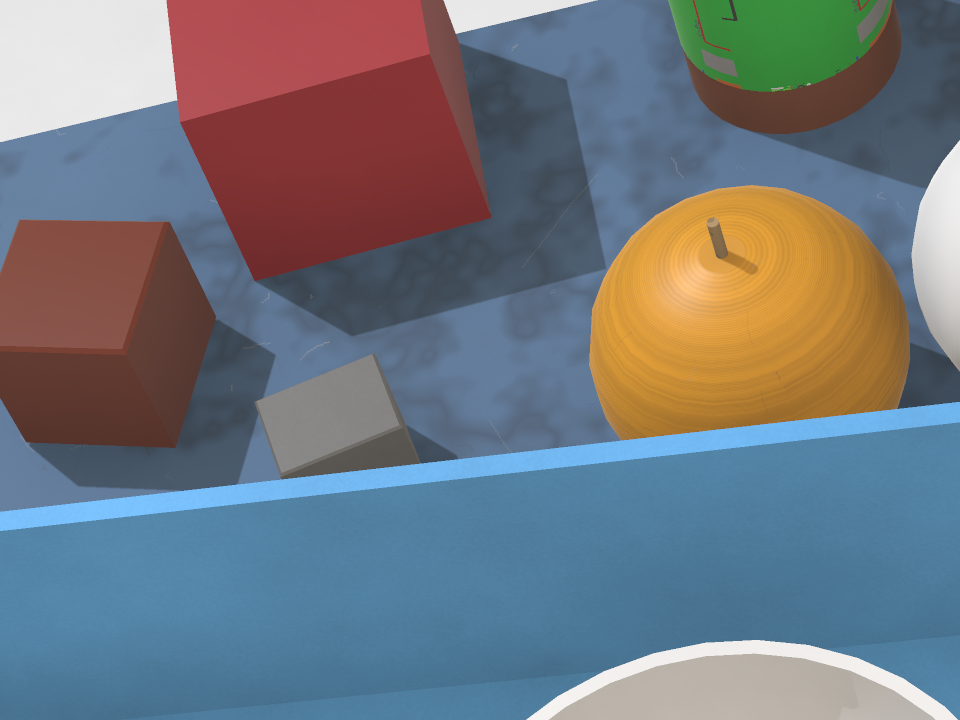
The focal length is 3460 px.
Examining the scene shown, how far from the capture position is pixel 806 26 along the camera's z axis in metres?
0.76

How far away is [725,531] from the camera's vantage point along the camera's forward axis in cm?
66.8

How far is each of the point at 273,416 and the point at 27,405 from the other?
0.218ft

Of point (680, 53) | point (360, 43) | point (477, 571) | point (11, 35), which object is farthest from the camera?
point (11, 35)

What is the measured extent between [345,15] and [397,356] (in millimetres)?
77

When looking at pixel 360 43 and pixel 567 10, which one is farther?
pixel 567 10

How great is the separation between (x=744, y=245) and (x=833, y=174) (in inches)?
3.61

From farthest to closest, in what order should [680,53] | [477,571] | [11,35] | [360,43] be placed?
[11,35]
[680,53]
[360,43]
[477,571]

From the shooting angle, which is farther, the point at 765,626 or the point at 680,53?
the point at 680,53

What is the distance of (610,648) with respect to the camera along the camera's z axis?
2.305 ft

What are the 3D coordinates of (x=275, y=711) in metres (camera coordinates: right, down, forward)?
(-0.043, 0.074, 0.723)

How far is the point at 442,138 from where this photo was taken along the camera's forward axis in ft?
2.53

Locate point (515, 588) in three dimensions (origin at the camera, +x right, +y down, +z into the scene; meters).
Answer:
(0.007, 0.045, 0.686)

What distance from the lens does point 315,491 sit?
0.66 m

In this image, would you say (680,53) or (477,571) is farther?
(680,53)

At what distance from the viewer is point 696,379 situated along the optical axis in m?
0.69

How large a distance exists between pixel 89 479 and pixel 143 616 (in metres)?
0.08

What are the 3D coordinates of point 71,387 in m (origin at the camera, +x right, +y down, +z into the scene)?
(-0.090, 0.006, 0.764)

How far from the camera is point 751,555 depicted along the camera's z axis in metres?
0.67

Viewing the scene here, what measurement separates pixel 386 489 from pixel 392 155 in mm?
134

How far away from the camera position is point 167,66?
5.630 ft

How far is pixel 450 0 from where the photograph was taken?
1696mm

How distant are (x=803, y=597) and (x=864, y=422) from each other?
5.6 cm
